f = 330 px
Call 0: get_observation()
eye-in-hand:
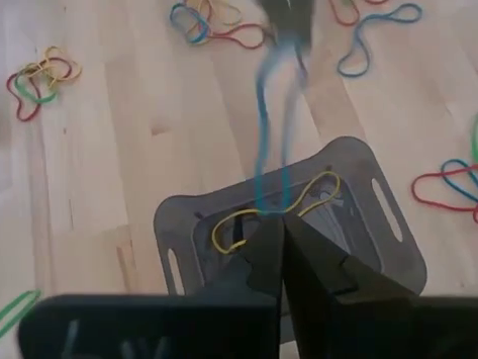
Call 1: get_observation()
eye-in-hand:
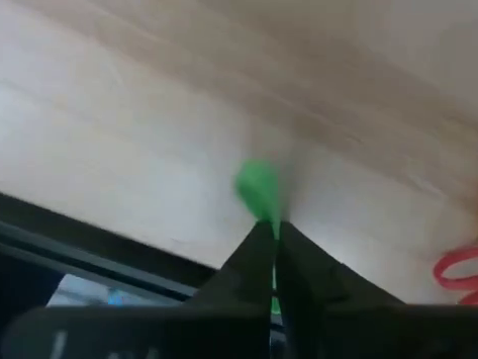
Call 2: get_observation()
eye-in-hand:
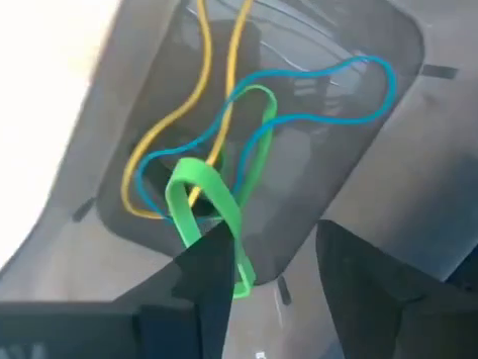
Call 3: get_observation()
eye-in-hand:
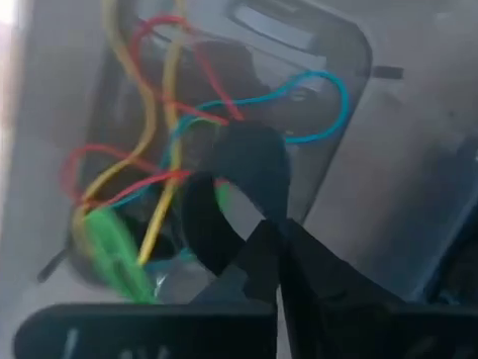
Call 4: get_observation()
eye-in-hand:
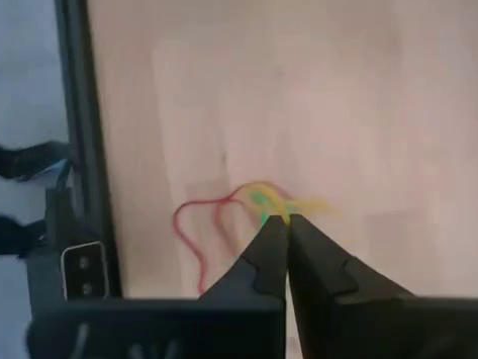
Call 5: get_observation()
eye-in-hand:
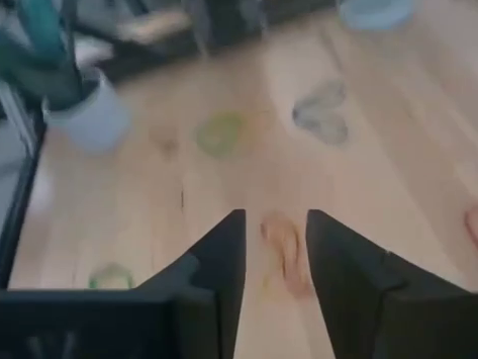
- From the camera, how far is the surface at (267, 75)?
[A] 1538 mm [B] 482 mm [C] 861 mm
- [B]
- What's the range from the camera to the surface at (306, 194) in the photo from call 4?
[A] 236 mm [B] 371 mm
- [A]
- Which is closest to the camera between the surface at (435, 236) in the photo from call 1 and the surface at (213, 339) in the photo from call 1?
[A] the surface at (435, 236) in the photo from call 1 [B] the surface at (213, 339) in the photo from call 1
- [B]
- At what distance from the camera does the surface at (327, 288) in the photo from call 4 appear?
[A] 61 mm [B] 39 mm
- [A]
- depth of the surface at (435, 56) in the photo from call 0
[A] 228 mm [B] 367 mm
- [B]
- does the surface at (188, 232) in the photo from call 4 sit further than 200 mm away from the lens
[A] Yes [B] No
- [A]
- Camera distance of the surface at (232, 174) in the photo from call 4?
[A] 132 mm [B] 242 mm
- [B]
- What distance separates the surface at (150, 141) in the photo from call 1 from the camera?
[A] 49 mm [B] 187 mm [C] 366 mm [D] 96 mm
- [D]
